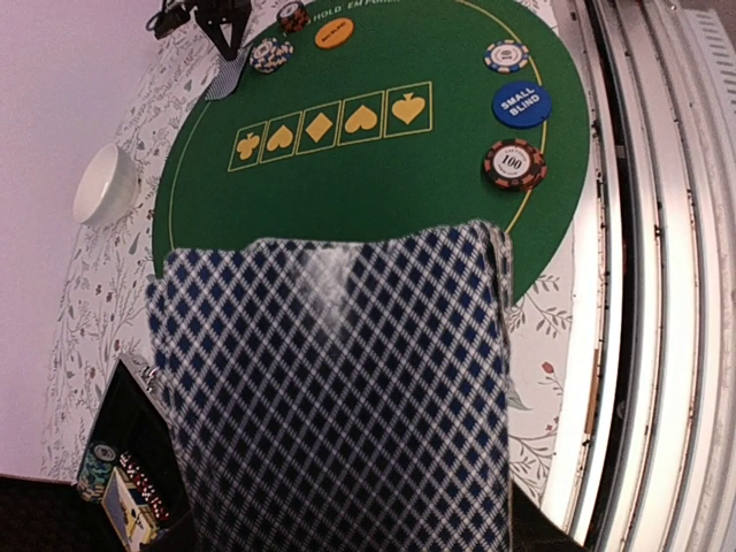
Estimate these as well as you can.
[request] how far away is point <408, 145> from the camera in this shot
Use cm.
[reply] Around 30.9 cm.
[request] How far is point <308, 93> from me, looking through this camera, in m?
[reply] Around 0.380 m.
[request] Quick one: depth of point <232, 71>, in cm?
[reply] Around 45.5 cm.
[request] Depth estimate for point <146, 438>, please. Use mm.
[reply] Around 337 mm.
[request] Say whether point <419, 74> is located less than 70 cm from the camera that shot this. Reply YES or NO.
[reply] YES.
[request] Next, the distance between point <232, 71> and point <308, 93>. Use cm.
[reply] Around 16.0 cm.
